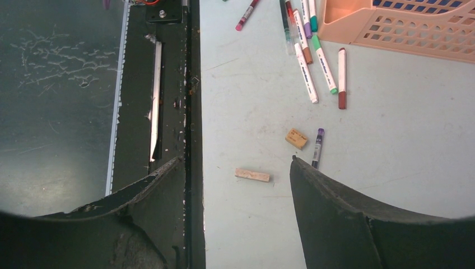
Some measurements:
> Distance of the purple pen located at <320, 134> from the gripper fingertips?
29.6 centimeters
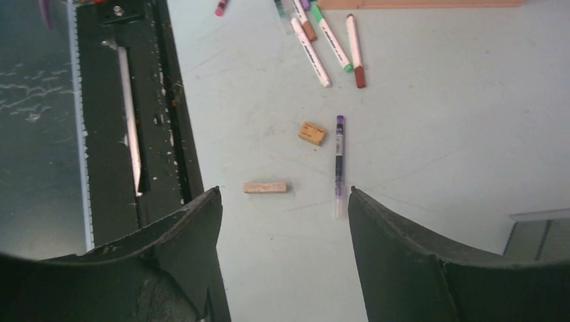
> Distance of the purple pen located at <339, 164> from the gripper fingertips?
24.6 centimeters
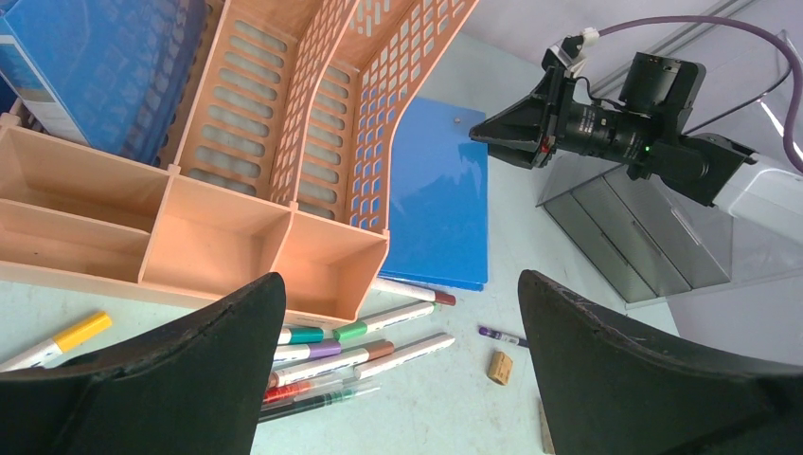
> Distance of the purple pen located at <486, 332> from the gripper fingertips?
36.1 centimeters
